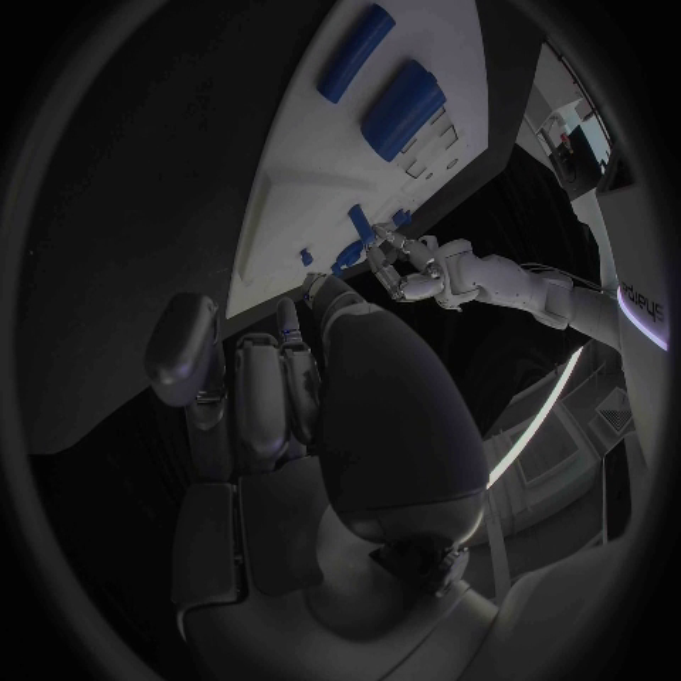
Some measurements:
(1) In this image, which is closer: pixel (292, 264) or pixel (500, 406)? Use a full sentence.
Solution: Of pixel (500, 406) and pixel (292, 264), the one nearer the lens is pixel (292, 264).
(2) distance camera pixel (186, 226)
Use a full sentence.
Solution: The camera is separated from pixel (186, 226) by 10.1 cm.
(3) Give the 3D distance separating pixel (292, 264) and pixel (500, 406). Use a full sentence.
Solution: The Euclidean distance from pixel (292, 264) to pixel (500, 406) measures 132.9 cm.
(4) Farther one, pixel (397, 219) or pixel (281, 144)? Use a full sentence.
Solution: In this photo, of pixel (397, 219) and pixel (281, 144), the more distant one is pixel (397, 219).
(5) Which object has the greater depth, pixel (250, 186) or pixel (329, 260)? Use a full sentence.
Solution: In this photo, of pixel (250, 186) and pixel (329, 260), the more distant one is pixel (329, 260).
